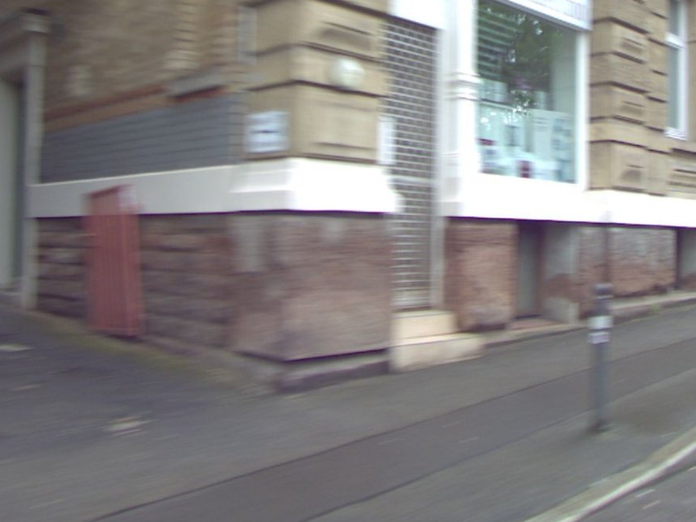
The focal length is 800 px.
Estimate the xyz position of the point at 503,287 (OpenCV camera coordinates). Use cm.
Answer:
(144, 24, 734)

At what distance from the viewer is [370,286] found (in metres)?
6.08

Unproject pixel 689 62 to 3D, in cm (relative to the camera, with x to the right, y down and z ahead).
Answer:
(477, -265, 1075)

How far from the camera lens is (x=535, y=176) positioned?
8.31 m

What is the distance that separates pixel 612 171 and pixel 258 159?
14.6 ft

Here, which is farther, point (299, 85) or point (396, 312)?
point (396, 312)

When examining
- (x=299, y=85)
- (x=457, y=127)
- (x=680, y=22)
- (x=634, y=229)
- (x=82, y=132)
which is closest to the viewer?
(x=299, y=85)

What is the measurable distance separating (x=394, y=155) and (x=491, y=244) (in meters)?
1.19

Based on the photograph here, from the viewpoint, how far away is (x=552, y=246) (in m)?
8.56

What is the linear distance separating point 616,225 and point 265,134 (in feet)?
14.8

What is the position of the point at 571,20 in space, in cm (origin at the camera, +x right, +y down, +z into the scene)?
(247, -255, 854)

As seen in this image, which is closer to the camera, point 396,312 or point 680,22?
point 396,312

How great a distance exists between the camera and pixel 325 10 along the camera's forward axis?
5759mm

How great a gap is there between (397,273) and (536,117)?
2818mm

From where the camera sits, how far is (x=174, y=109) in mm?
6919

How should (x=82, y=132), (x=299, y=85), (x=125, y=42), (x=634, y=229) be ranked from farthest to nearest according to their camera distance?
1. (x=634, y=229)
2. (x=82, y=132)
3. (x=125, y=42)
4. (x=299, y=85)

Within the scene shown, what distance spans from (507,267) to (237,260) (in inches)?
104

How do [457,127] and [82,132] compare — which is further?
[82,132]

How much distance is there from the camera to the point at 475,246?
7.09 metres

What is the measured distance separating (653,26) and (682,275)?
3.51 meters

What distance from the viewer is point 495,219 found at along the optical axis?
24.1 ft

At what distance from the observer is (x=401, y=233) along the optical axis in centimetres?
760

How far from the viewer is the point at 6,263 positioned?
10.3 metres
